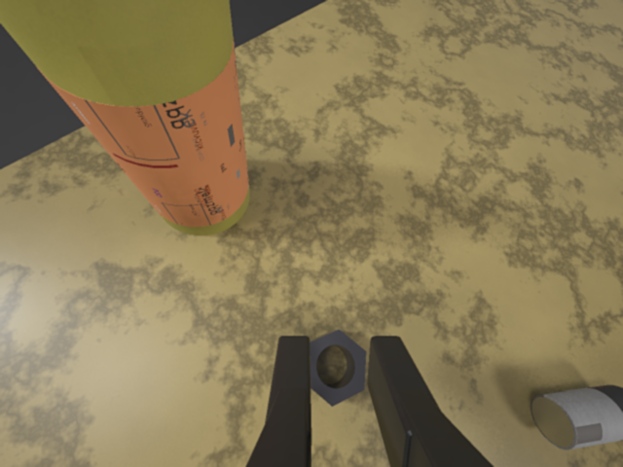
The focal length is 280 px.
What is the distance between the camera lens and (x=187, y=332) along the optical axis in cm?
15.8

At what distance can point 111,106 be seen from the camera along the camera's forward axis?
0.081 m

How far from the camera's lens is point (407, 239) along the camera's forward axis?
0.200 m

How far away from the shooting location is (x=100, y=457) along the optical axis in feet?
0.437

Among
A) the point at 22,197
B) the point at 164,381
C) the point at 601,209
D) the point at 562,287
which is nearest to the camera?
the point at 164,381

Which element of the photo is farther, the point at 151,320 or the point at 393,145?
the point at 393,145

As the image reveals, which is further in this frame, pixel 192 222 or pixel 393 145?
pixel 393 145

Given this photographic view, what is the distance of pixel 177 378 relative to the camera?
0.490 feet

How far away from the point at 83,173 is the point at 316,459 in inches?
8.62

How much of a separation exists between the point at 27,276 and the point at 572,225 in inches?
14.76

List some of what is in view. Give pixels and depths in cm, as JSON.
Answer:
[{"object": "nut", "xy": [350, 375], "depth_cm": 15.1}, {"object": "battery", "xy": [580, 416], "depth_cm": 14.8}, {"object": "bottle", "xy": [150, 95], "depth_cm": 7.9}]

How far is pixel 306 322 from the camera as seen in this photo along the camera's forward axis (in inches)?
6.66

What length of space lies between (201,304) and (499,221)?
0.222m

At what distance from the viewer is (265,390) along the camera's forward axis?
0.153 metres

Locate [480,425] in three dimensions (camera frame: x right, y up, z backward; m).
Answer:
(0.098, -0.111, -0.163)

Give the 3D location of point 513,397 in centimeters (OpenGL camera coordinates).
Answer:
(12.3, -10.0, -17.2)

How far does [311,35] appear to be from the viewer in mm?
261

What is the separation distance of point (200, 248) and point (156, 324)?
1.90 inches
